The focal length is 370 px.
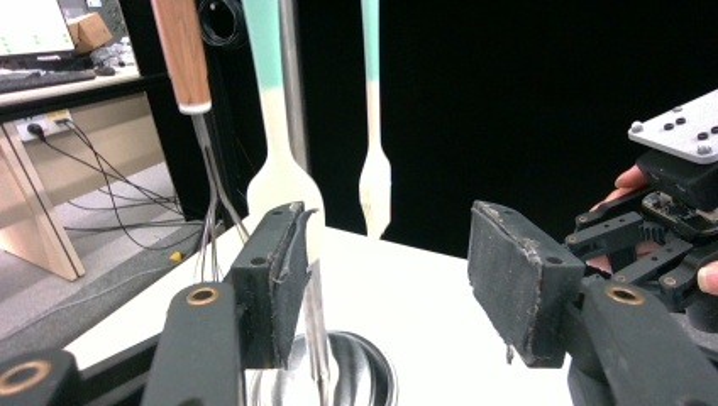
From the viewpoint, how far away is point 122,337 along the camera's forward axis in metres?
0.429

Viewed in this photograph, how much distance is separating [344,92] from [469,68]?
0.392m

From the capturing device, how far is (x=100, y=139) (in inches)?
56.79

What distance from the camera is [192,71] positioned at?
18.0 cm

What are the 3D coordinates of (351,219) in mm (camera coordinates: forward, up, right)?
(1423, -59, -30)

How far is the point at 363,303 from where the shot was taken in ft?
1.471

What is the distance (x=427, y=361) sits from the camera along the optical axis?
14.73 inches

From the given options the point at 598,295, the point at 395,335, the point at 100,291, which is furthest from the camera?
the point at 100,291

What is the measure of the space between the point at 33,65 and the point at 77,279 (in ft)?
2.931

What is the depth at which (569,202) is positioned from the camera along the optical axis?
1.065 meters

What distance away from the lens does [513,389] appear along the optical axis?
34.4cm

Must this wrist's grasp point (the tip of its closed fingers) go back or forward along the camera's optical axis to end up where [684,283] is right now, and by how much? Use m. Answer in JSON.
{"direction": "forward", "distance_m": 0.079}

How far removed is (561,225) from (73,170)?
1733 millimetres

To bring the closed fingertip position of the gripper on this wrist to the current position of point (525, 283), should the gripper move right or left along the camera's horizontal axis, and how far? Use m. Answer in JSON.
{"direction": "right", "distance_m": 0.026}

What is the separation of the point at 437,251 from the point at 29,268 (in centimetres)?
170.3

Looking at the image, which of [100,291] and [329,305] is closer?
[329,305]

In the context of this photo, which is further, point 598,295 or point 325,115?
point 325,115

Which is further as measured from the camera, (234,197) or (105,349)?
(234,197)

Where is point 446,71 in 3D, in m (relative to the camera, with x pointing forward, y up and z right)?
(1.033, 0.371, 0.245)

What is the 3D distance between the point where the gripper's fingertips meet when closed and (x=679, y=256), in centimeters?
19.7

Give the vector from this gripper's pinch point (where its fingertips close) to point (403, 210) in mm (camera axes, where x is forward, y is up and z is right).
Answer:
(1189, -17, 148)

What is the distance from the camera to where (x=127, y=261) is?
1.568 m

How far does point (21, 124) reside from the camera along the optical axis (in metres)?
1.214

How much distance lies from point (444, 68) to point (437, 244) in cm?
59.8

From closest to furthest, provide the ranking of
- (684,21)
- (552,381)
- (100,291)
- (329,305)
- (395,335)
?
(552,381)
(395,335)
(329,305)
(684,21)
(100,291)

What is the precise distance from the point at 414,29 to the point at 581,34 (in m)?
0.414

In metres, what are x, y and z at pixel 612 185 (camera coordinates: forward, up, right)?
(1.002, 0.051, 0.694)
